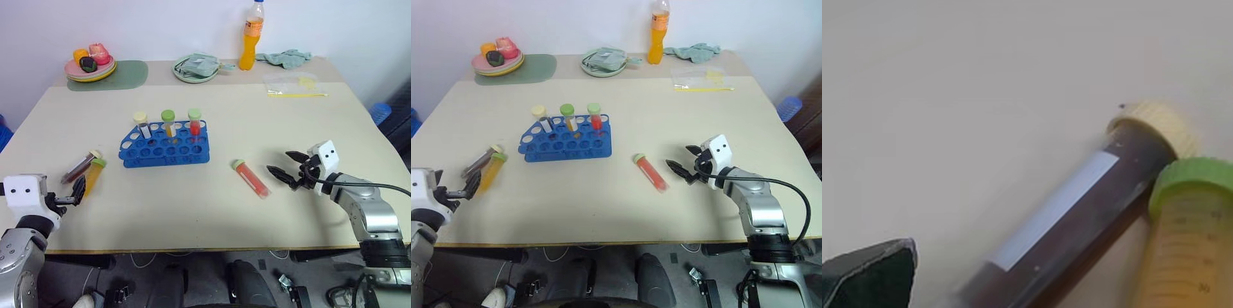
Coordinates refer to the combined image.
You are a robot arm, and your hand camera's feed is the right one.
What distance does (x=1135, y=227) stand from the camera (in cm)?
20.9

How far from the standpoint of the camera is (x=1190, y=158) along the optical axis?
189 millimetres

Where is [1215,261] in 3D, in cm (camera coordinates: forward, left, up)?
(16.7, -5.4, -3.1)

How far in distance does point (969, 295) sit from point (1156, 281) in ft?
0.18

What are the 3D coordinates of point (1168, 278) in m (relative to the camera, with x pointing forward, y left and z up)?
(0.166, -0.040, -0.036)

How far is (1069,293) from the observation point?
7.41 inches

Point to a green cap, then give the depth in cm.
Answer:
[1208, 180], 18.1 cm

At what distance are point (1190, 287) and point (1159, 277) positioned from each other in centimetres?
1.1

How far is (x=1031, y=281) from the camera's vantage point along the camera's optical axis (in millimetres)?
177

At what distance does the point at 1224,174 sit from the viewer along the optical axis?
181mm

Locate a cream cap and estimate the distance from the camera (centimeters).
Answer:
(1156,123), 20.7 centimeters

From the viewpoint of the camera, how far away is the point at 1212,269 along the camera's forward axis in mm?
164

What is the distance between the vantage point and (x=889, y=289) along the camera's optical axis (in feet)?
0.29

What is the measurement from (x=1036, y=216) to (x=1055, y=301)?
30 millimetres

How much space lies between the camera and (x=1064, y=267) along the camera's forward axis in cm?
18.1
